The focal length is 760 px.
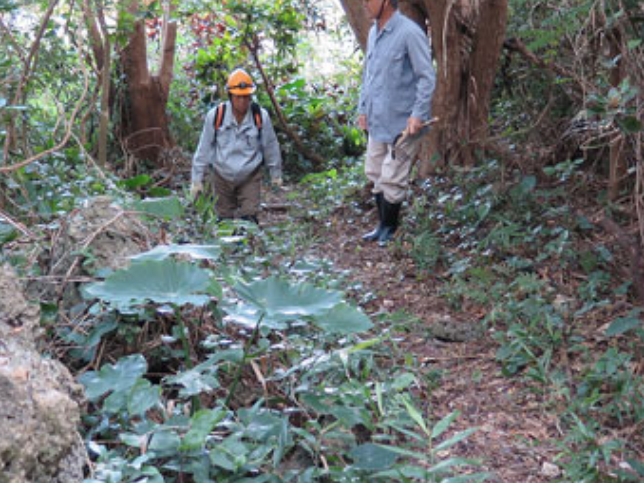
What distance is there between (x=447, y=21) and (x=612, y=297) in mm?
2942

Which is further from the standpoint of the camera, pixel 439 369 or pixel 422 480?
pixel 439 369

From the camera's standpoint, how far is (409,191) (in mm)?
6414

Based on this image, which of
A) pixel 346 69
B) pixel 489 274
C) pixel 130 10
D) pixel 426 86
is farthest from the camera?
pixel 346 69

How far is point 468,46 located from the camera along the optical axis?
622 cm

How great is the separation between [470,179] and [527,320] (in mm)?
2158

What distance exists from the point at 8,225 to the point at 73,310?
0.73 metres

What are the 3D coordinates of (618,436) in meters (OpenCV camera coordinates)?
(1.12, 0.73, 2.88)

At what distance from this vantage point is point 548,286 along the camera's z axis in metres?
4.17

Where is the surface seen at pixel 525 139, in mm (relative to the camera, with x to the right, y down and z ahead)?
(1594, -798, 5941)

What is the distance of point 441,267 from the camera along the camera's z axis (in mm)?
5007

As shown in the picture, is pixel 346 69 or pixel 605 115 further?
pixel 346 69

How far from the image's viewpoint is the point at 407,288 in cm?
481

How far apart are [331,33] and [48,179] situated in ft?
20.9

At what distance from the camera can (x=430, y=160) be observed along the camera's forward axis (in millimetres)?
6548

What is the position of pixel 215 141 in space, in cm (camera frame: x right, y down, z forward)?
(-86, -80, 610)

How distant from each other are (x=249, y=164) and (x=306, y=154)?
3.64 meters

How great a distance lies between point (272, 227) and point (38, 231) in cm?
326

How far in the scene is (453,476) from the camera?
2432mm

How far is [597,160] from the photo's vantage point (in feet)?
16.2

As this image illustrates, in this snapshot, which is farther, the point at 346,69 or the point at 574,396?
the point at 346,69

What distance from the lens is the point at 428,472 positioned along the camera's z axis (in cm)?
218

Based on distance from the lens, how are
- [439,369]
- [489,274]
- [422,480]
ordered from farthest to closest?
[489,274], [439,369], [422,480]
